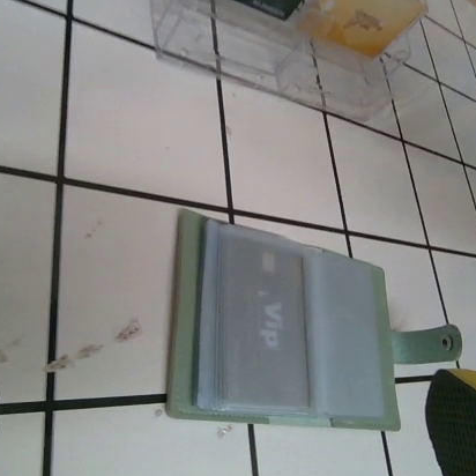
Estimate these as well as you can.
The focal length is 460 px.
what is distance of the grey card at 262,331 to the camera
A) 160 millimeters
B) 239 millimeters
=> B)
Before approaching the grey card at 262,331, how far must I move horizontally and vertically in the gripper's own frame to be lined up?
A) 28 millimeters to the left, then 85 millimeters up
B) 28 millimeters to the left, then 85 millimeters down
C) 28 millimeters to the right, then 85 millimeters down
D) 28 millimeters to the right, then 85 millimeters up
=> C)
